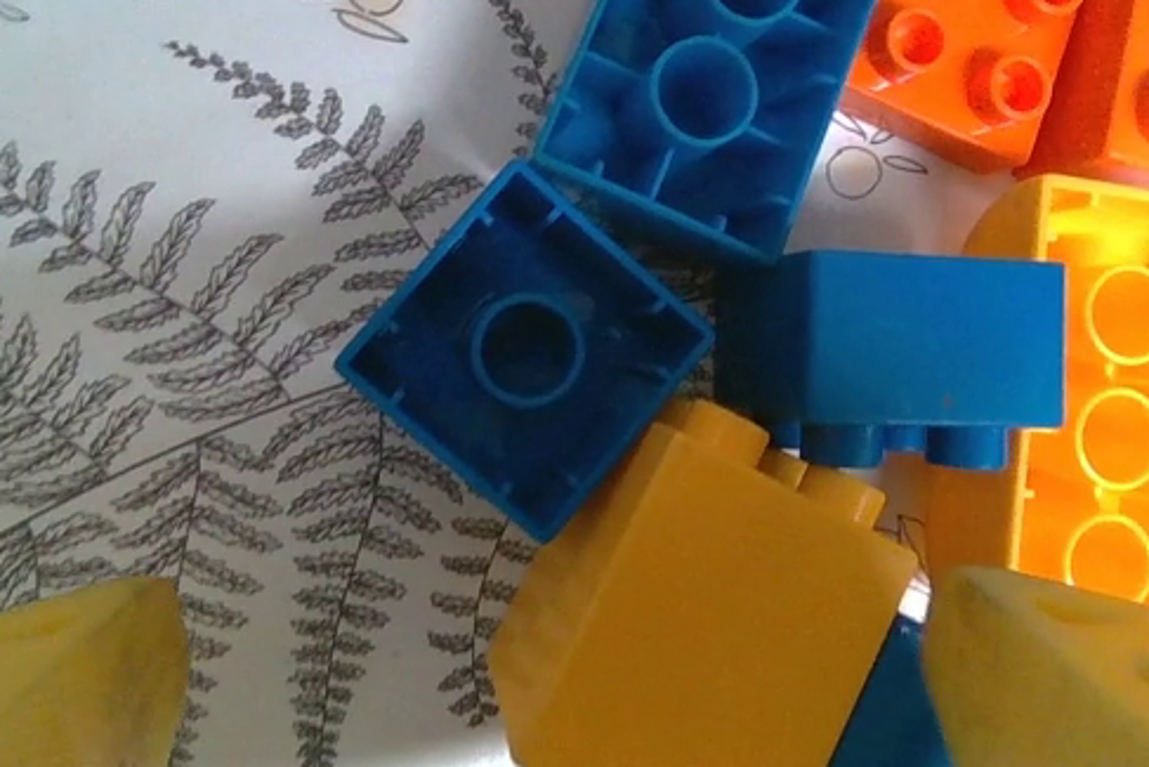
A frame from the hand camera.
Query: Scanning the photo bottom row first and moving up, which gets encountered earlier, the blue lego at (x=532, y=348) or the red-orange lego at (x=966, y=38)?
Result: the blue lego
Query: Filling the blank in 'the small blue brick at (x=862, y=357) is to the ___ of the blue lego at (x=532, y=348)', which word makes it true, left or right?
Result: right
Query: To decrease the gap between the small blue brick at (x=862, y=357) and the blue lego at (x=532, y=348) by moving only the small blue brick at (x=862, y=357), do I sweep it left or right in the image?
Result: left
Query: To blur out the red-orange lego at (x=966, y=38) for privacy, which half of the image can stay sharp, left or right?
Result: left
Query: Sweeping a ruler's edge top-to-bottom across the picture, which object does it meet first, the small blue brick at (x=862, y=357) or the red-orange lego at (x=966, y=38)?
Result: the red-orange lego
